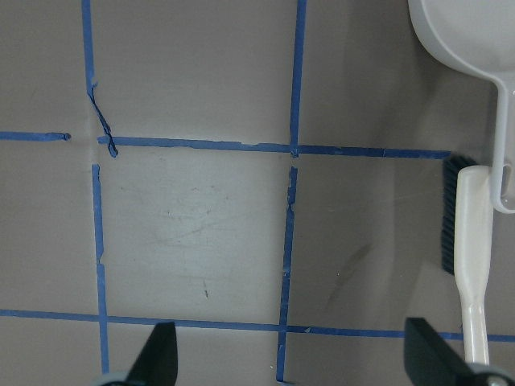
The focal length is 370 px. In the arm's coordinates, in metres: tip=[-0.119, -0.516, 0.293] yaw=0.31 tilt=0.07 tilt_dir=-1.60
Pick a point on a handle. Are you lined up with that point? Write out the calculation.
Handle: pixel (475, 209)
Spot straight below the gripper: (276, 197)
Error right in the image ~ 0.212 m
Error up in the image ~ -0.006 m
Image right, in the arm's axes = (cos(yaw), sin(yaw)) = (cos(0.31), sin(0.31)) = (0.952, 0.305)
Image up, in the arm's axes = (-sin(yaw), cos(yaw)) = (-0.305, 0.952)
Move = error right * image right + error up * image up = 0.212 * (0.952, 0.305) + (-0.006) * (-0.305, 0.952) = (0.204, 0.059) m
Goal = tip + move = (-0.119, -0.516) + (0.204, 0.059) = (0.085, -0.457) m
Length of the move = sqrt(0.204**2 + 0.059**2) = 0.212 m
Lined up (within 0.02 m)? 0.212 >= 0.02, so no
